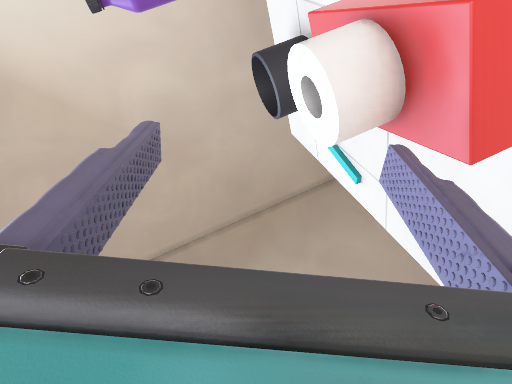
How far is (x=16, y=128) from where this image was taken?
1.443 m

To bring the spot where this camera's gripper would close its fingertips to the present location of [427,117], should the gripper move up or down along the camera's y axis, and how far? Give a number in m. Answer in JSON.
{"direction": "up", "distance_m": 0.024}

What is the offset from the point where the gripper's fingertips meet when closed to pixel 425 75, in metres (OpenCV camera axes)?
(0.091, -0.046, 0.006)

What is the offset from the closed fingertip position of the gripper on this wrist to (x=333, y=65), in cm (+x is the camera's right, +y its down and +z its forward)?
(3.8, -5.6, 1.5)

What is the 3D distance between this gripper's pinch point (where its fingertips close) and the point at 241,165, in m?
1.743

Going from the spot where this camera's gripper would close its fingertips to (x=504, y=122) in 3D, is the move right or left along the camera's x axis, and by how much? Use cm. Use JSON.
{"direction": "right", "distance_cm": 13.1}

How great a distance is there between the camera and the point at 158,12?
1.390 m

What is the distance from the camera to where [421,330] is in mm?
69

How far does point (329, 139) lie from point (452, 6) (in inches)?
4.21

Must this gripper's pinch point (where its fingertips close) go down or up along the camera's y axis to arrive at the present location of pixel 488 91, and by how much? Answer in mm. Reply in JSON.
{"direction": "up", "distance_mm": 30}

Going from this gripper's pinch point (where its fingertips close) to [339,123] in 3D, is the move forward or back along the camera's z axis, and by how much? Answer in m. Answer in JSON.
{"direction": "forward", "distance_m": 0.025}

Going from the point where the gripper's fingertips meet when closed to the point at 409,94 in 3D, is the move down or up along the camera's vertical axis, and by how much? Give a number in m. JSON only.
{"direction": "up", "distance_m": 0.041}

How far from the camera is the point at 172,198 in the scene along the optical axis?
1.905m

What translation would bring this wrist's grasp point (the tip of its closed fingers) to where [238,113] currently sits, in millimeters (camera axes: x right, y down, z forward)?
(-96, -364, 1553)

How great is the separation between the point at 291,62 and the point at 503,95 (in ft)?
0.449

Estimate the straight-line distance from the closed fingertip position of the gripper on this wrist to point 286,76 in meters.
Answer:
0.353

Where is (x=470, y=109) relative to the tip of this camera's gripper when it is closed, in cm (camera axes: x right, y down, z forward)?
(10.5, -2.1, -1.5)

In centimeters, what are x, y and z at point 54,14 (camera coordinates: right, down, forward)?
(-72.0, -63.4, 127.8)

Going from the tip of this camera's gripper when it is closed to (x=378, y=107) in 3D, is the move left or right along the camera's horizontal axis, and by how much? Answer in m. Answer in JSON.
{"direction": "right", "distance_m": 0.071}

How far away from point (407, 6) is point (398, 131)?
0.086m
